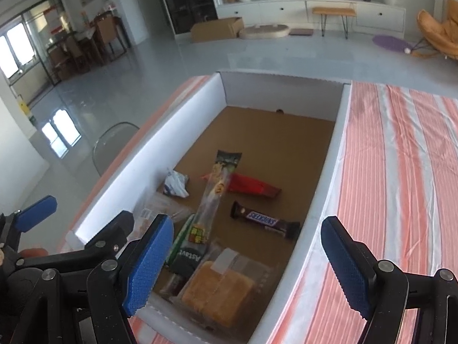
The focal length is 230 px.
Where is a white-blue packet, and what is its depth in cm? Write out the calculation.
Location: (175, 185)
Edge pixels: (175, 170), (176, 197)
Size in the image = √((176 − 175)² + (197 − 170)²) = 27 px
Physical size ≈ 4.7 cm
Distance = focal length × physical size ÷ size in the image = 230 × 4.7 ÷ 27 = 40.0 cm
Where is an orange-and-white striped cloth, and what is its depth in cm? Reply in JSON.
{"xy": [435, 190], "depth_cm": 32.2}
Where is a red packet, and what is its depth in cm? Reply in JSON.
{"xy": [253, 187], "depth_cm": 37.4}
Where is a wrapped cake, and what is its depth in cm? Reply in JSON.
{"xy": [219, 294], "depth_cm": 23.2}
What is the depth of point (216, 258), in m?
0.281
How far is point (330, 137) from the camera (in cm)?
44.3
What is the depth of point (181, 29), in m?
3.018
